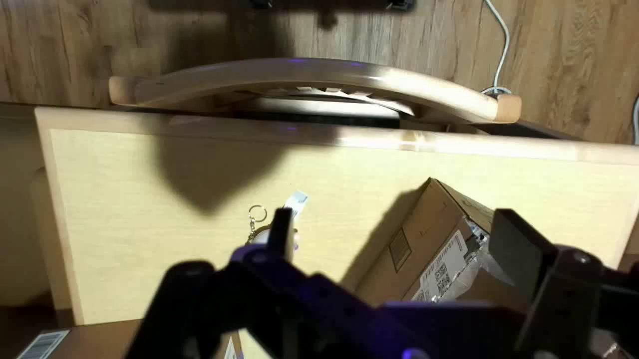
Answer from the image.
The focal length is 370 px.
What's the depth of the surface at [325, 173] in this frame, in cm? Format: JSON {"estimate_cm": 54.2}
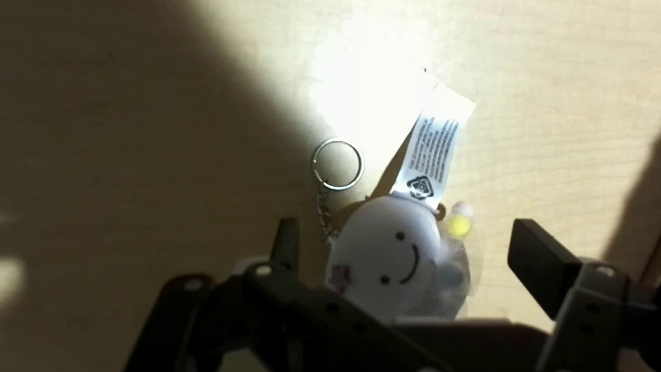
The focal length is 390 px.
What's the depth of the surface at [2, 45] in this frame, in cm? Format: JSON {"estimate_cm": 18.1}
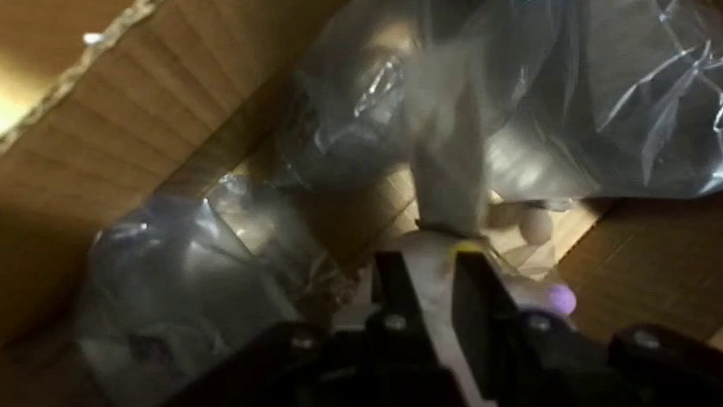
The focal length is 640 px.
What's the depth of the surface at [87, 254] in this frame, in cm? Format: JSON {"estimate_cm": 18.8}
